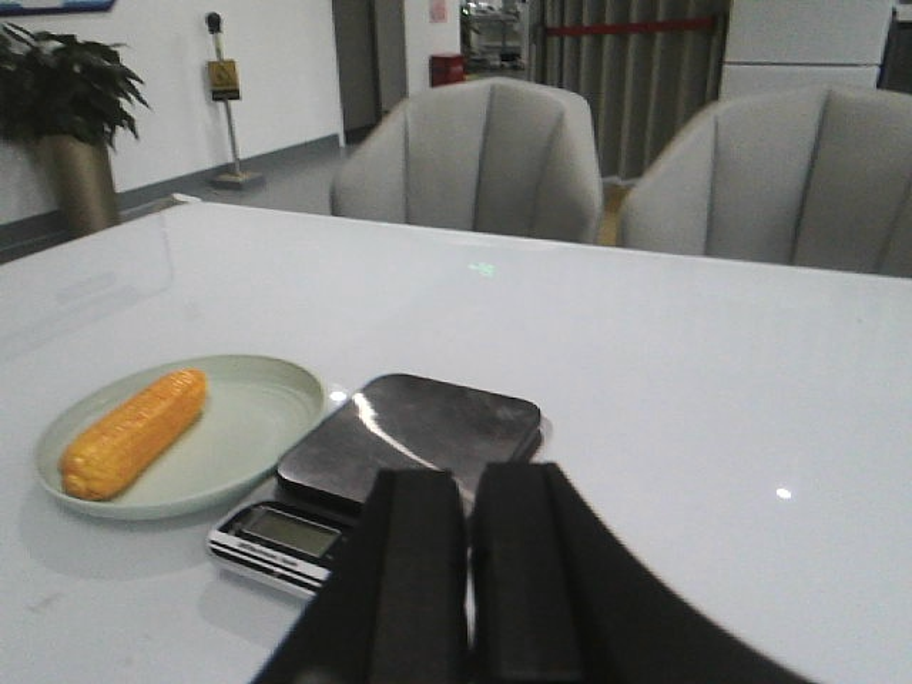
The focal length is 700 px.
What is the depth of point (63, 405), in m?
0.59
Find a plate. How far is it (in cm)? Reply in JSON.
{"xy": [264, 399], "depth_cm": 56.6}
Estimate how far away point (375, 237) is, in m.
0.98
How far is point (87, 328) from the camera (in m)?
0.73
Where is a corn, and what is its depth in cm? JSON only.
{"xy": [103, 462], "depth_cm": 44.8}
